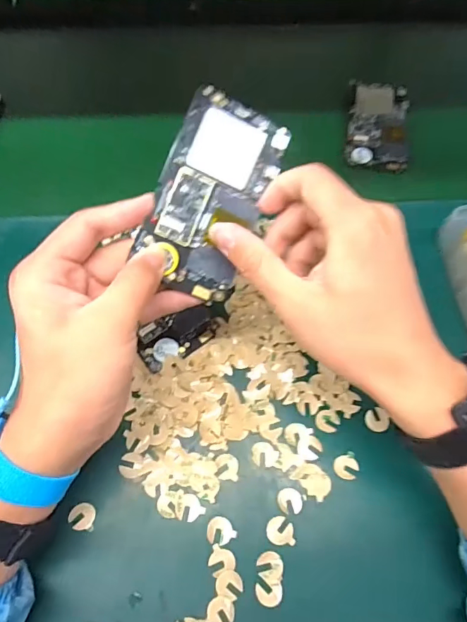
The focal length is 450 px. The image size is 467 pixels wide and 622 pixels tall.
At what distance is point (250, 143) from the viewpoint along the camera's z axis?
29.2 centimetres

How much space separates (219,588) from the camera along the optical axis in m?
0.294

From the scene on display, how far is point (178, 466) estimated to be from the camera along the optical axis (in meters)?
0.324

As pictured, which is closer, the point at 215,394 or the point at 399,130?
the point at 215,394

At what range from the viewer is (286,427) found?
1.113 feet

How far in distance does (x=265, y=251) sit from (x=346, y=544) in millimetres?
212

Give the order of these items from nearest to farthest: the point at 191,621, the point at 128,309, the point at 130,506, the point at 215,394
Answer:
the point at 128,309 < the point at 191,621 < the point at 130,506 < the point at 215,394

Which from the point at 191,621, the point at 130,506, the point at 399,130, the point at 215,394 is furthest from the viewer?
the point at 399,130

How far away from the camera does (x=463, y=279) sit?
0.375 metres

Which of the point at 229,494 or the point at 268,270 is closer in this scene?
the point at 268,270

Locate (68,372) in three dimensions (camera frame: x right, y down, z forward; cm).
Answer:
(-8.4, 3.1, 23.0)

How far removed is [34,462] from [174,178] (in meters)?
0.181

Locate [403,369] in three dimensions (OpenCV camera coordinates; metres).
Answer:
(0.090, 0.031, 0.238)

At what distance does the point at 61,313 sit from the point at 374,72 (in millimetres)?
815

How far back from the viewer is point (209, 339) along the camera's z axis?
1.193ft

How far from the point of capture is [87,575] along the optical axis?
0.970 feet

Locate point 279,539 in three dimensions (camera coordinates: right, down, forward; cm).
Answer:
(3.1, 15.6, 30.8)

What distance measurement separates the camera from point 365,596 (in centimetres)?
30.0

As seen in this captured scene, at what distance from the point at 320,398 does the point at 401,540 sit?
111 mm

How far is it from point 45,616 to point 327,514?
7.67 inches

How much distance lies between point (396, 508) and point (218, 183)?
0.257 m

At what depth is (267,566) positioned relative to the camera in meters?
0.302

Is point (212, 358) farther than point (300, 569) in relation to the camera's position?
Yes
